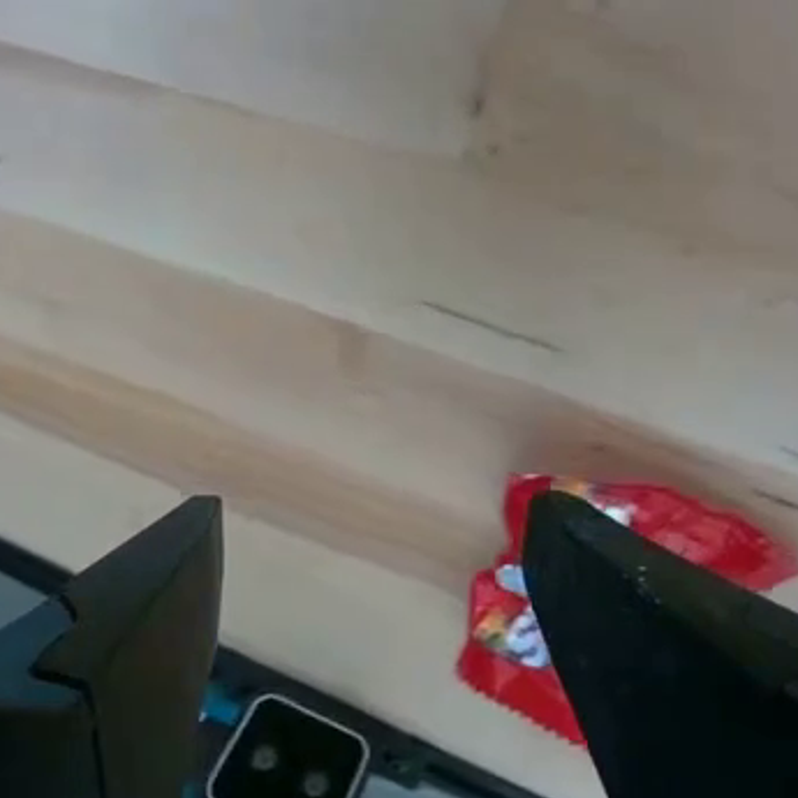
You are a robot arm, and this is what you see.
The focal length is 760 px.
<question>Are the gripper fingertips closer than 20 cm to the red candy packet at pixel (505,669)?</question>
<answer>Yes.</answer>
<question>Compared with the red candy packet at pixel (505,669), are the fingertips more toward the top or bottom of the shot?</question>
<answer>Top.</answer>
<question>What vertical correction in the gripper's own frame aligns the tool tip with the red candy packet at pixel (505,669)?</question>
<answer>Down: 8.2 cm.</answer>
